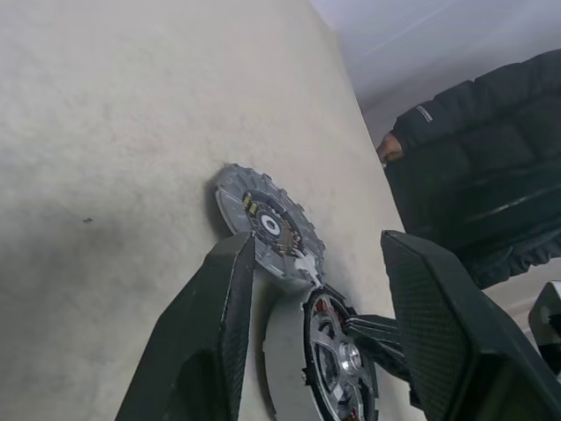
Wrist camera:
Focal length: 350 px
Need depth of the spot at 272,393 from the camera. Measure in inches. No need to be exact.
6 inches.
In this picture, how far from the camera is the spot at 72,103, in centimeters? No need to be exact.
14 centimeters.
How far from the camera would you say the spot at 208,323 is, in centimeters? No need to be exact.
6 centimeters.
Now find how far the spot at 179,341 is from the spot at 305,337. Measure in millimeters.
118 millimeters.
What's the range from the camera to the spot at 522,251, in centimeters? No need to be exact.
89 centimeters.
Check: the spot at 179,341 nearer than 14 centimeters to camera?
Yes.
